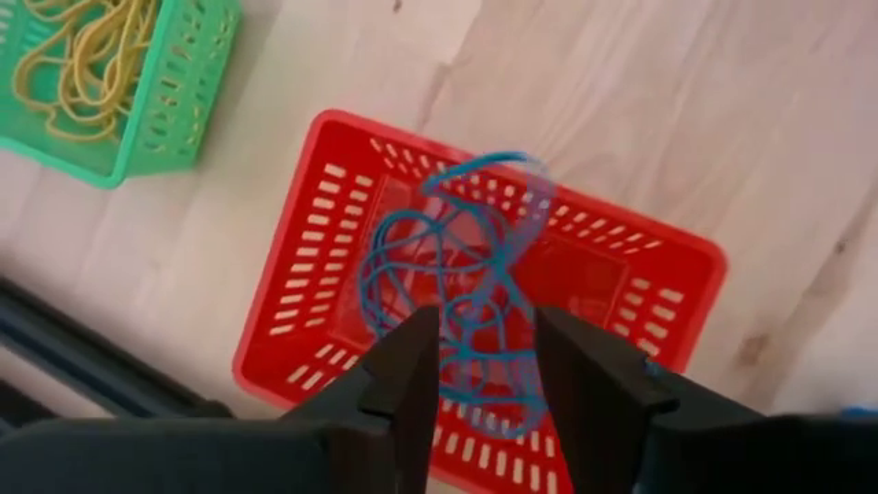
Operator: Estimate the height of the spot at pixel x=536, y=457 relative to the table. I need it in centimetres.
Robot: 1.7
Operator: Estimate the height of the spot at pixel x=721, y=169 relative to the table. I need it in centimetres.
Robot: 0.0
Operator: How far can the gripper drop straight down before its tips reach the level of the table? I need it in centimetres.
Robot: 10.0
